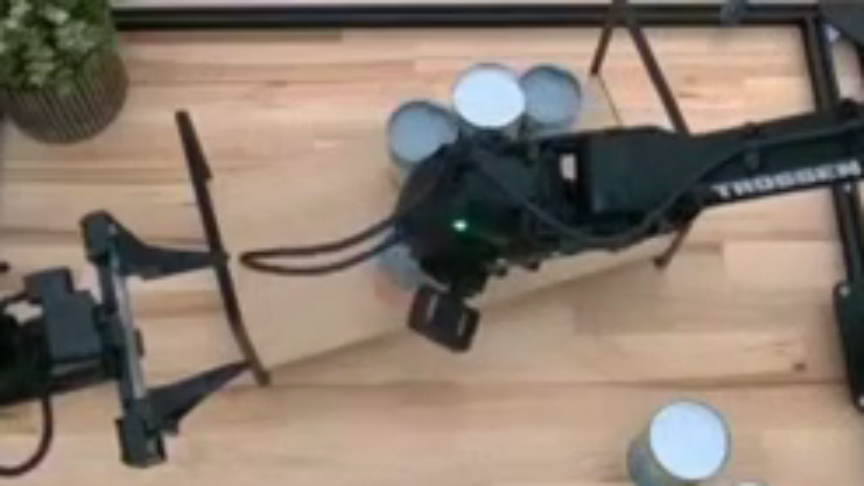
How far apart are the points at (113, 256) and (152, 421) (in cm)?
12.4
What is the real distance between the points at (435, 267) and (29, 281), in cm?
31.7
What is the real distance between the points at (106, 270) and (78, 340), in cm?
9.7
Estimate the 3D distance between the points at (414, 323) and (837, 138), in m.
0.336
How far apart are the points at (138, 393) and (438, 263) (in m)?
0.257
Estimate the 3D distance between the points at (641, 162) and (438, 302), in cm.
20.5
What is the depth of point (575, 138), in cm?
77.8
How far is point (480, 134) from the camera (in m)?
0.918
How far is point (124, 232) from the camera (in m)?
0.791
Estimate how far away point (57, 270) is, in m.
0.740
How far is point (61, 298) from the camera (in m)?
0.726
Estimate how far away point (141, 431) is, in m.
0.749
